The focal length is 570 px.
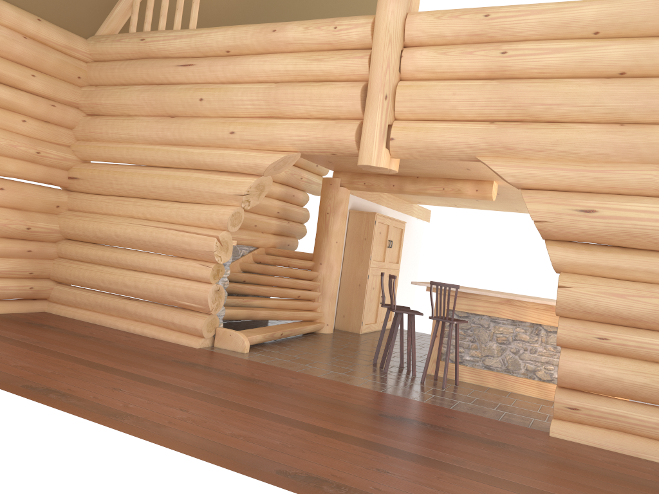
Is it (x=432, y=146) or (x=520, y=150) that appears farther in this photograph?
(x=432, y=146)

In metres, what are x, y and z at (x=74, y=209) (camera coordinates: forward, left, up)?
(9.16, 4.08, 0.60)

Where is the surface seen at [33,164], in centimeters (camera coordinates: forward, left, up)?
(864, 447, 124)

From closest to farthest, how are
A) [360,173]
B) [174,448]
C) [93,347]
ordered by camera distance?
1. [174,448]
2. [93,347]
3. [360,173]

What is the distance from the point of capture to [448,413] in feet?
19.6

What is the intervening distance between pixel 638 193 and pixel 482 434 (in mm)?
2820

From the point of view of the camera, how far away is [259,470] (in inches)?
152

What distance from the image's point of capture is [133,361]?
21.2 ft

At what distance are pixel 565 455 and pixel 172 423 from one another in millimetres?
3422

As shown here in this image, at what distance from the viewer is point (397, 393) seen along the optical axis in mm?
6612

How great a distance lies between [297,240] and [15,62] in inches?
238

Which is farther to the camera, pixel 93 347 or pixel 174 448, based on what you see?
pixel 93 347

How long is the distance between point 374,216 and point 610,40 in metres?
5.95

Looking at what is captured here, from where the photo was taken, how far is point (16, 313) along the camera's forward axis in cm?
854

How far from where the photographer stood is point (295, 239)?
39.8ft

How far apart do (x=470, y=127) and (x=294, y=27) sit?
2.78 metres

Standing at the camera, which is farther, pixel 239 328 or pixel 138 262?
pixel 239 328

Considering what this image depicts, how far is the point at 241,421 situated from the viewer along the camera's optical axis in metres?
4.85

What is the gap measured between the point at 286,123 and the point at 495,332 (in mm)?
3947

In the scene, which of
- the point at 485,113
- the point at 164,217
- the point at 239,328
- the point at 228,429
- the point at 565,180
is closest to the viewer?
the point at 228,429

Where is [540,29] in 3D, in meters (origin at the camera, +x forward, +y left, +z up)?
(6.12, -2.26, 2.33)

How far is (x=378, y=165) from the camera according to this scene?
671cm

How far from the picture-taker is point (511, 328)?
763cm
